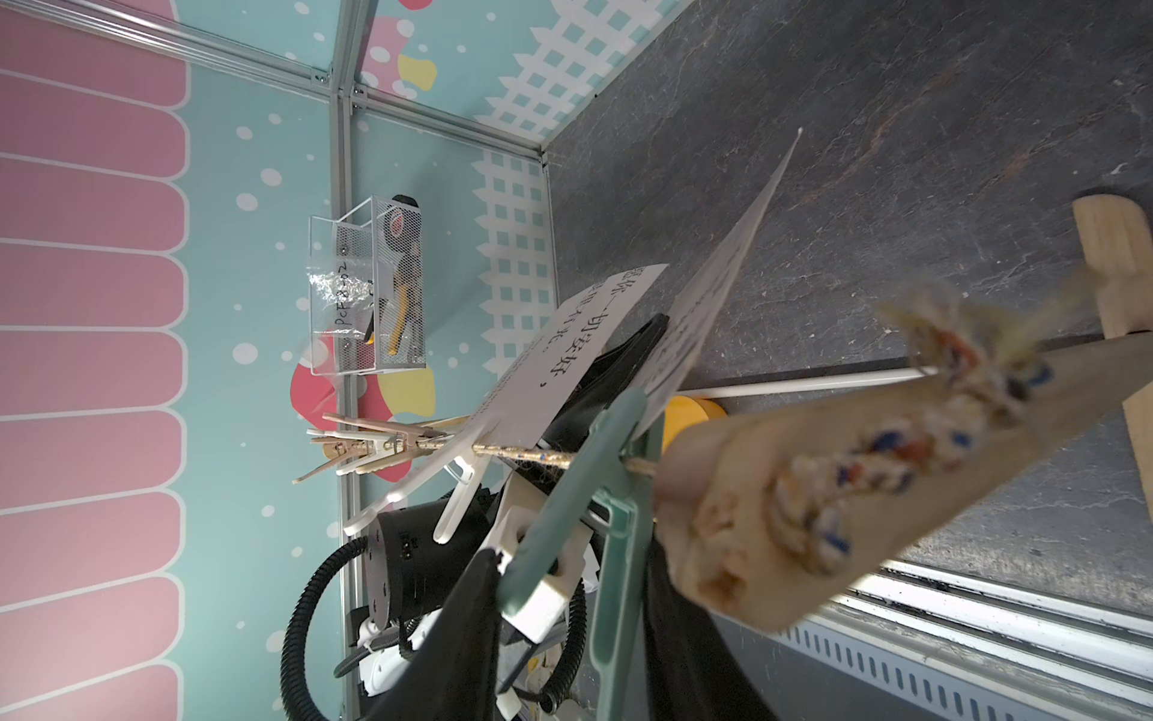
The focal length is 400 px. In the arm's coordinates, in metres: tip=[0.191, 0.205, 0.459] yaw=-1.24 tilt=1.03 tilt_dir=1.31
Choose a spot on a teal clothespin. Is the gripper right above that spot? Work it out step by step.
Teal clothespin: pixel (598, 479)
Going straight down, the gripper lands at: (983, 425)
Error right in the picture ~ 0.006 m, after correcting for the viewing angle (in raw pixels, the point is left of the landing spot)
Error up in the picture ~ 0.022 m, after correcting for the viewing angle (in raw pixels, the point is below the landing spot)
Picture right, in the arm's axes = (cos(yaw), sin(yaw)) = (cos(-1.24), sin(-1.24)) = (0.325, -0.946)
Picture up, in the arm's axes = (-sin(yaw), cos(yaw)) = (0.946, 0.325)
Move = error right * picture right + error up * picture up = 0.006 * (0.325, -0.946) + 0.022 * (0.946, 0.325) = (0.023, 0.001) m
Target = tip + move = (0.191, 0.205) + (0.023, 0.001) = (0.214, 0.206) m
Length of the move = sqrt(0.023**2 + 0.001**2) = 0.023 m
Lined up (within 0.02 m)? 0.023 >= 0.02, so no
